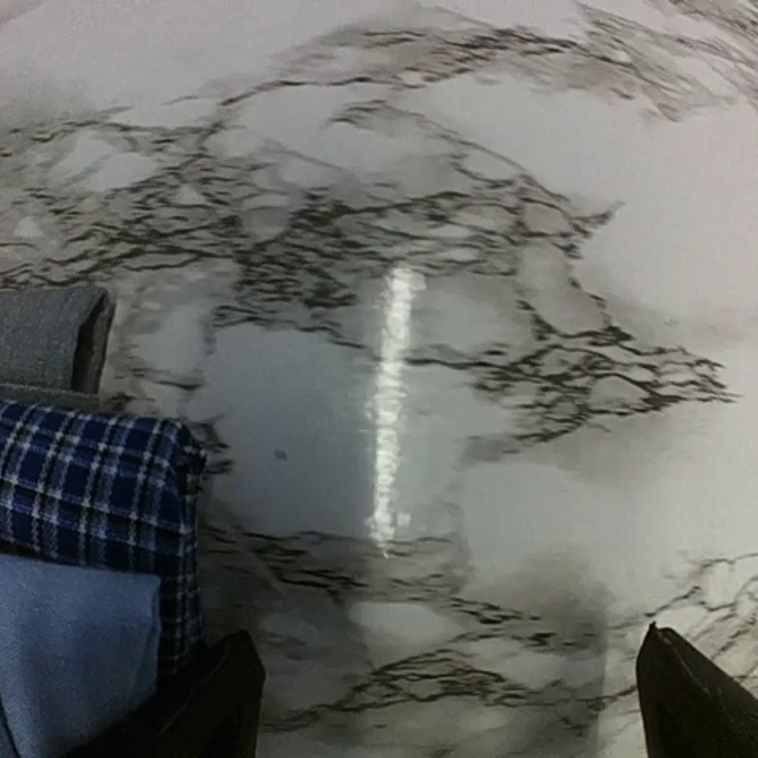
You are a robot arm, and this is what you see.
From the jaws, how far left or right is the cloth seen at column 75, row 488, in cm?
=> 5.2 cm left
